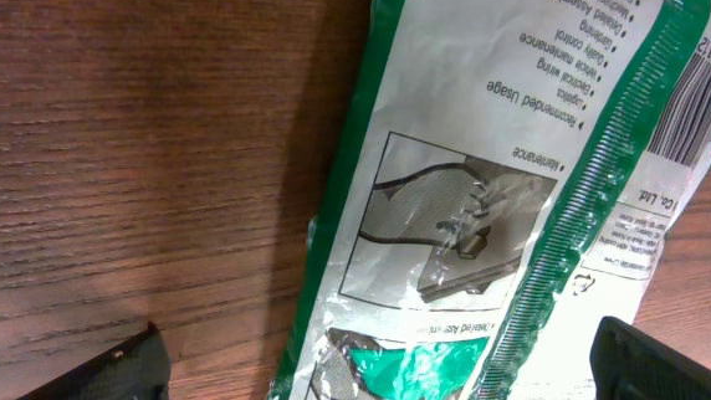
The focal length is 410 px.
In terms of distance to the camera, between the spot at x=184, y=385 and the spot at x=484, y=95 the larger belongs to the spot at x=184, y=385.
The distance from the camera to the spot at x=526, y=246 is 4.2 inches.
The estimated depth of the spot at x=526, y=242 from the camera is 4.2 inches.
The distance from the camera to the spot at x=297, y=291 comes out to 4.2 inches.
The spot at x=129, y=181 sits 3.4 inches from the camera.
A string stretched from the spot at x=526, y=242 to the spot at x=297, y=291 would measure 2.5 inches.
